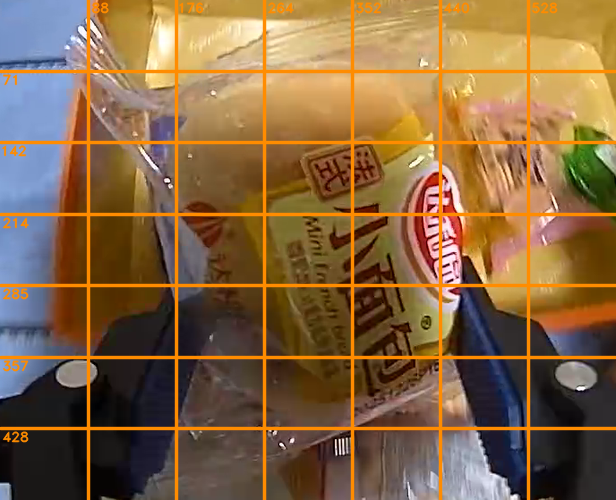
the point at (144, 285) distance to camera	27.1 centimetres.
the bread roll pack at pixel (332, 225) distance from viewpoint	8.8 centimetres.
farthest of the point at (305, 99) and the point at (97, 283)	The point at (97, 283).
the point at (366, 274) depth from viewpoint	9.1 centimetres.
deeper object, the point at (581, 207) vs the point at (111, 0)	The point at (581, 207).
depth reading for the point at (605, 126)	34.2 centimetres.
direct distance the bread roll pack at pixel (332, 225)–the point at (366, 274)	1.0 centimetres.
